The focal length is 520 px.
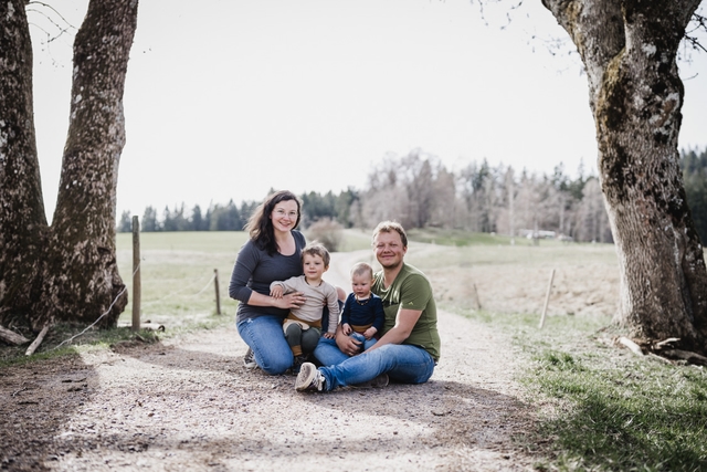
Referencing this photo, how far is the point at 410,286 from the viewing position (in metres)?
4.82

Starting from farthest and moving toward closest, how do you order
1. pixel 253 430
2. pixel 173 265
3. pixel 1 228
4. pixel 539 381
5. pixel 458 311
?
1. pixel 173 265
2. pixel 458 311
3. pixel 1 228
4. pixel 539 381
5. pixel 253 430

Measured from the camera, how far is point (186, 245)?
50.8m

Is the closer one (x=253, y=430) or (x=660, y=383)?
(x=253, y=430)

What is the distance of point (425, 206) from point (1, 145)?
167 feet

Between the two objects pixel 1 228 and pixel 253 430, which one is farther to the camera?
pixel 1 228

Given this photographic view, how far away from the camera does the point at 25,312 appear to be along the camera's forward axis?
7.38m

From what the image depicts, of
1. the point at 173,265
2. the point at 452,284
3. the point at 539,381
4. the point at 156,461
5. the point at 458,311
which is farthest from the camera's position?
the point at 173,265

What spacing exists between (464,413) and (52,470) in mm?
2833

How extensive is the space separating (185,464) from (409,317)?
235 cm

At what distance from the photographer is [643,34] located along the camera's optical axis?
7.05 meters

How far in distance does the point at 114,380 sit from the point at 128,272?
90.9 ft

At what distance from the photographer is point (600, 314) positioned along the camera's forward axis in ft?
51.4

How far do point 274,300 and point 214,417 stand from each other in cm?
159

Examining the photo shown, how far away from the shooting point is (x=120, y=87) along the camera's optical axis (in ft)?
27.3

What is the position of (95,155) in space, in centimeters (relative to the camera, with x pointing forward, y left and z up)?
(793, 390, 122)

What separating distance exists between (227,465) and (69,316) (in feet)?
18.4

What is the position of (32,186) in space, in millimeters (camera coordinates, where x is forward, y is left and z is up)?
(7637, 4673, 724)

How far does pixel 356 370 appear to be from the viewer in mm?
4570

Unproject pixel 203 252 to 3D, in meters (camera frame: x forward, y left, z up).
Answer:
(42.00, 11.99, -1.33)

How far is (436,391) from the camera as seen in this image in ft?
15.9

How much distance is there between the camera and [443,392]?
15.8 ft

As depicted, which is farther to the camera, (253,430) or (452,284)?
(452,284)
